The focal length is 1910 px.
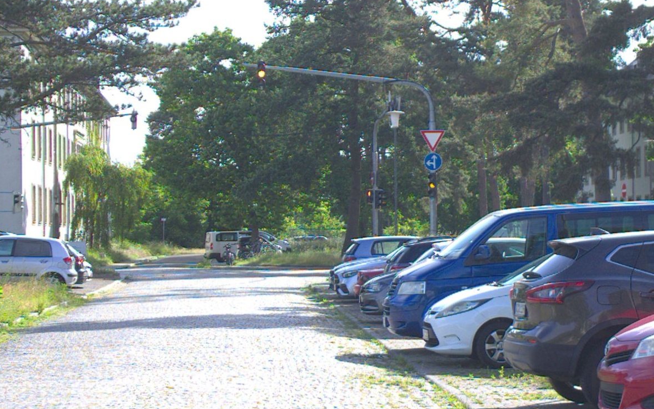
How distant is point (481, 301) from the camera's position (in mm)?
22809

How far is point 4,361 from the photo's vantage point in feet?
79.7

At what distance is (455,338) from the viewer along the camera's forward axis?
22.8 metres

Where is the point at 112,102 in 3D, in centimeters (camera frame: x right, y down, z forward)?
(-793, -373, 7032)

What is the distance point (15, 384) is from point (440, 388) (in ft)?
14.7

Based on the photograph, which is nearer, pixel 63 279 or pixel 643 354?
pixel 643 354

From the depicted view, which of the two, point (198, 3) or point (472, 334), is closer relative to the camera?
point (472, 334)

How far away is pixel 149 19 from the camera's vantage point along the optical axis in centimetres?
6908

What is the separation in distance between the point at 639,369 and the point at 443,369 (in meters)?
8.78

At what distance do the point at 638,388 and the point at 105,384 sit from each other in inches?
288

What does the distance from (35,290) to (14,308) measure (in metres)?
4.51

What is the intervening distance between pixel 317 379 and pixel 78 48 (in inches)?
1971

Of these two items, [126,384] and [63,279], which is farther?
[63,279]

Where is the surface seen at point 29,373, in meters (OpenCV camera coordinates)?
(-3.39, 1.91, 21.69)

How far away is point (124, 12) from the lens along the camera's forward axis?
69.2 m

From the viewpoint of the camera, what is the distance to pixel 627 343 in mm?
14443

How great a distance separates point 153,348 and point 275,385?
20.6 ft

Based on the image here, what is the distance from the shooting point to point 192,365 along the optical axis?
879 inches

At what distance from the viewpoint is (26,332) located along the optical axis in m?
31.2

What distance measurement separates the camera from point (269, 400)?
1756 cm

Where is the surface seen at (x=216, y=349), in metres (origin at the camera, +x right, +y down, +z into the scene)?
(-1.50, 1.95, 25.69)

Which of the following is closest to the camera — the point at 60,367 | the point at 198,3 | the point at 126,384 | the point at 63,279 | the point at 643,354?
the point at 643,354

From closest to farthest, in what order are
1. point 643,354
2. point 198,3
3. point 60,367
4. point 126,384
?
point 643,354 < point 126,384 < point 60,367 < point 198,3
